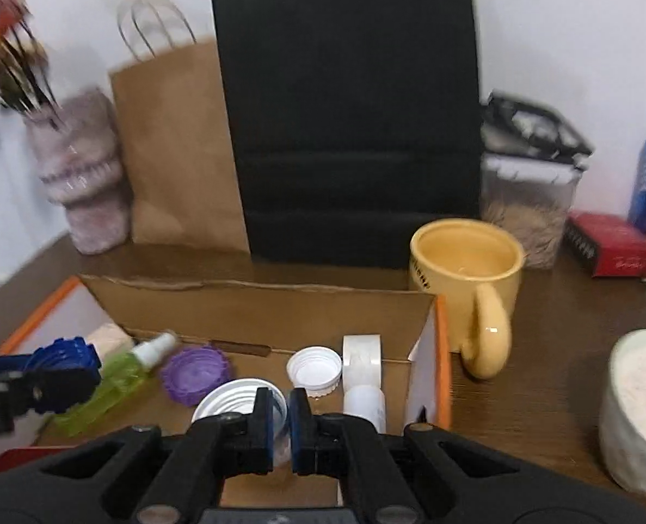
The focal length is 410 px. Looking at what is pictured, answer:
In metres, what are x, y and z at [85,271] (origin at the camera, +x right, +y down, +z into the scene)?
(-0.336, 0.008, 0.507)

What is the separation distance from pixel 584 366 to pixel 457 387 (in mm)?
123

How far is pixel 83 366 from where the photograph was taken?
0.185m

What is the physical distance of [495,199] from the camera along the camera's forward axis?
1.272 ft

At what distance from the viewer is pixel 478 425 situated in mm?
256

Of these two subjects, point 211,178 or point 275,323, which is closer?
point 275,323

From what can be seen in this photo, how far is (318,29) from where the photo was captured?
1.097 feet

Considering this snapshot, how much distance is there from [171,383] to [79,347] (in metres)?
0.097

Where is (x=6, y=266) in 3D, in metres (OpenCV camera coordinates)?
(-0.820, -0.010, 0.824)

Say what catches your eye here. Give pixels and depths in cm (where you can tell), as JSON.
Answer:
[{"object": "purple cap", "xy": [196, 375], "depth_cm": 29.1}, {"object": "white lid", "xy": [235, 405]}, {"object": "yellow mug", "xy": [466, 272]}]

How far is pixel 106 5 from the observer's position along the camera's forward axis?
0.440 meters

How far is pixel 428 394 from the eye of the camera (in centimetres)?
22.6

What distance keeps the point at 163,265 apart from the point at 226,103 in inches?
8.88

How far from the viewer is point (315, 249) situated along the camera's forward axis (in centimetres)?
45.6

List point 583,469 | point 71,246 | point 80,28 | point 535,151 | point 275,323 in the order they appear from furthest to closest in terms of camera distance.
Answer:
point 71,246
point 80,28
point 535,151
point 275,323
point 583,469

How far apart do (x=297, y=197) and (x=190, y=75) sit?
0.201 metres

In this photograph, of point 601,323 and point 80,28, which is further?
point 80,28

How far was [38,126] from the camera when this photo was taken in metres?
0.432
